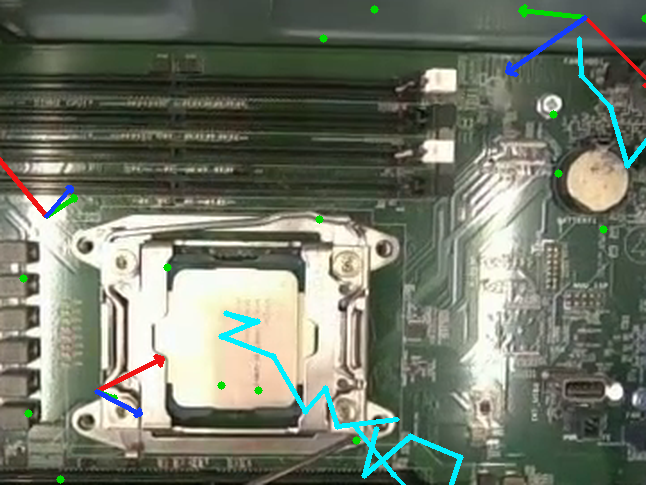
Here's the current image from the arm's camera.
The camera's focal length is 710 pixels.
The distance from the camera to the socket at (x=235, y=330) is 21.9 cm.
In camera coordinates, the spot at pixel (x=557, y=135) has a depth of 24.0 cm.
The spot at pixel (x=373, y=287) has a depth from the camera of 23.2 cm.
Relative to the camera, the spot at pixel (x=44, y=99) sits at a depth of 21.8 cm.
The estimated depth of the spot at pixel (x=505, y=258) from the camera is 23.8 cm.
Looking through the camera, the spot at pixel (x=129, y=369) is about 21.7 cm away.
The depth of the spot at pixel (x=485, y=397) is 23.7 cm.
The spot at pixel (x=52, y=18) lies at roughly 21.1 cm from the camera.
